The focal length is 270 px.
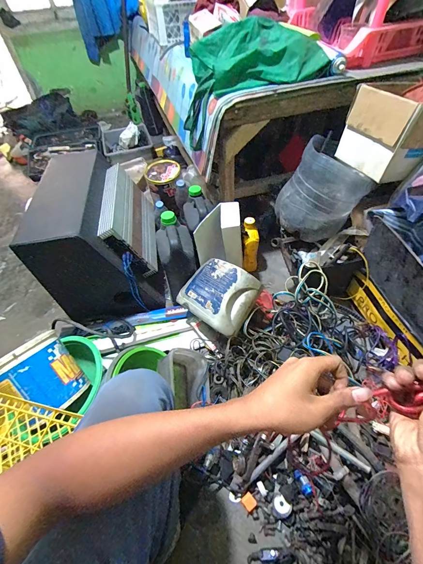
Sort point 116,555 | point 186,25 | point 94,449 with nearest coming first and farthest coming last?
point 94,449 → point 116,555 → point 186,25

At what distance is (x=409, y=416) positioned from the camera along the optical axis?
276 millimetres

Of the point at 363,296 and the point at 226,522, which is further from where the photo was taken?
the point at 363,296

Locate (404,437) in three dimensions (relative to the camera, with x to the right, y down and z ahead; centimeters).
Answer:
(18.8, 15.1, 26.5)

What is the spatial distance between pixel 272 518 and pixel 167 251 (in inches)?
28.68

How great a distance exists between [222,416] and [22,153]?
240.3cm

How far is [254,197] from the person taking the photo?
108.8cm

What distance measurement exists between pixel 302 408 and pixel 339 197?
74.2 centimetres

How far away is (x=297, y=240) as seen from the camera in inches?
37.46

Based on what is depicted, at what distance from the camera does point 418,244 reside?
70.1 centimetres

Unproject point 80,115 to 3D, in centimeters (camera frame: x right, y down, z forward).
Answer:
(-111.7, -141.7, 231.7)

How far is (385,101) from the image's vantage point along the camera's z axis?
0.68m

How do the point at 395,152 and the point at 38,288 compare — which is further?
the point at 38,288

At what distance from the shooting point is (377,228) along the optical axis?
0.79 m

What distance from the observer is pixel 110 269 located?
89.7cm

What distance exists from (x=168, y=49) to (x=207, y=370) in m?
1.41

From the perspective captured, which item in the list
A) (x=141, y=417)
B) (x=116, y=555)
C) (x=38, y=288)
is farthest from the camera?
(x=38, y=288)

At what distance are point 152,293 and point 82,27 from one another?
231.5 cm

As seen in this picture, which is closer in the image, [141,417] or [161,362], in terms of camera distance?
[141,417]

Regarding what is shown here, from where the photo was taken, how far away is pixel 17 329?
3.338ft

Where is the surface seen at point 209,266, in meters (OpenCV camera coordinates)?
(-0.005, -0.048, 0.850)

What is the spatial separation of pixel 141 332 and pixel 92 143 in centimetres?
146.5

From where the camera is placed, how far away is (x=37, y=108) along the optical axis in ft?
6.80
